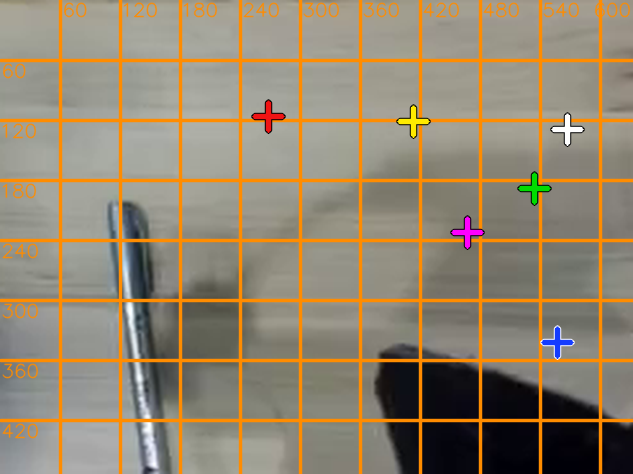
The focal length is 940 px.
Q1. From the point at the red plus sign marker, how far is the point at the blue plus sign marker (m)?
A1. ~0.155 m

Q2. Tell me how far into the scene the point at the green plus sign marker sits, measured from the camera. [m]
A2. ~0.415 m

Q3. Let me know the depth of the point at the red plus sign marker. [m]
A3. ~0.415 m

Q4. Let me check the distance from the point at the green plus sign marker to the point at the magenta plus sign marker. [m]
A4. ~0.032 m

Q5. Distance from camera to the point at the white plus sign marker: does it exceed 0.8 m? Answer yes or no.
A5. no

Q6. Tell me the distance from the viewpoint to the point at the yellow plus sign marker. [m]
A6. ~0.415 m

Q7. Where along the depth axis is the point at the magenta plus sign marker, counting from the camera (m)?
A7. ~0.415 m

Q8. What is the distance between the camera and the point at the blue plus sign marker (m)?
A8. ~0.414 m

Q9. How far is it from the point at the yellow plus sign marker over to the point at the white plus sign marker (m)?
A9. ~0.062 m

